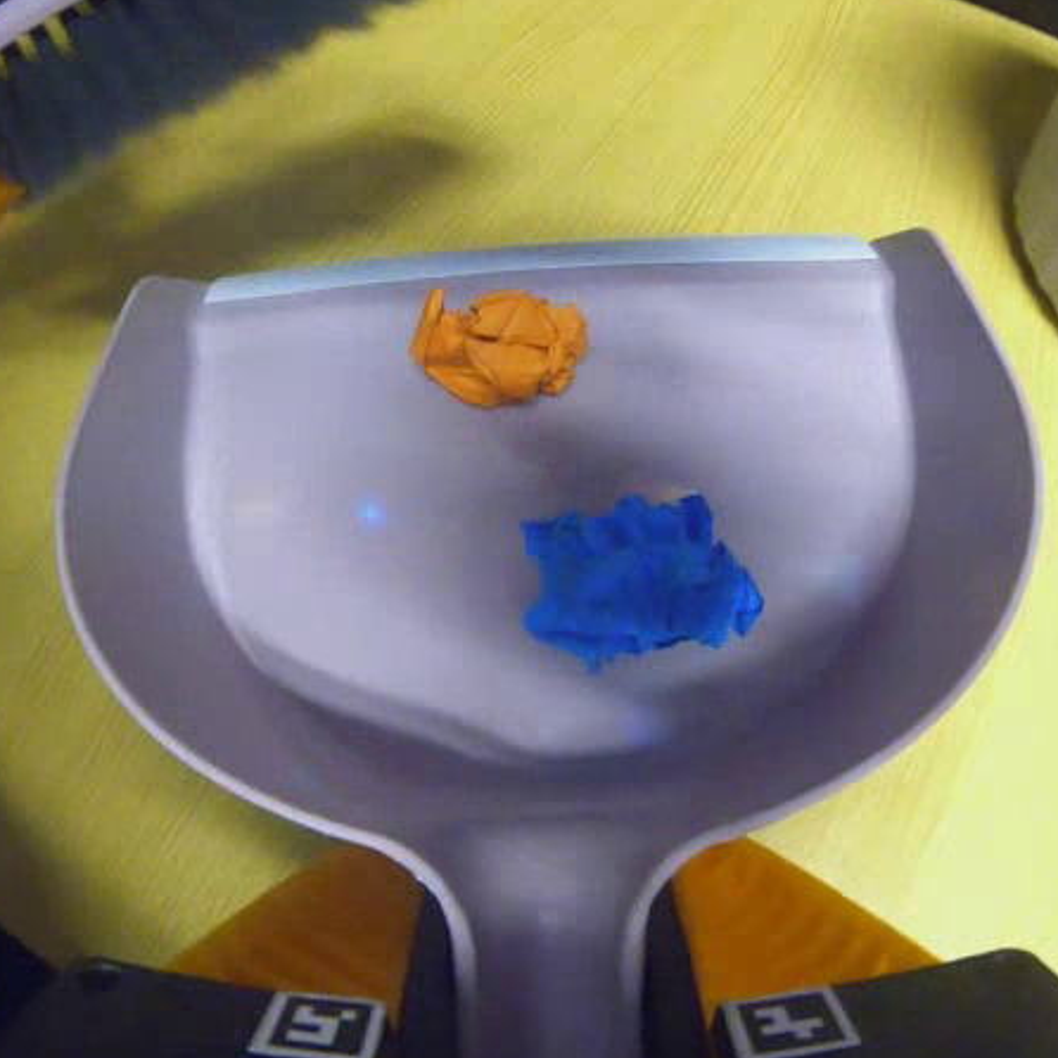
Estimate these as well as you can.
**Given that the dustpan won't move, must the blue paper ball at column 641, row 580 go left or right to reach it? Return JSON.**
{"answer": "left"}

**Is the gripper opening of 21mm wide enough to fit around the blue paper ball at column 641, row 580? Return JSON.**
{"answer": false}

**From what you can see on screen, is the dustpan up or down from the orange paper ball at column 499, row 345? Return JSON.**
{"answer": "down"}

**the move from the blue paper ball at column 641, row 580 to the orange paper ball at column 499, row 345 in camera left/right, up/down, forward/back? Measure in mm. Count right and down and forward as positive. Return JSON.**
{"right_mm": -30, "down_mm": -58, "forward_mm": 17}

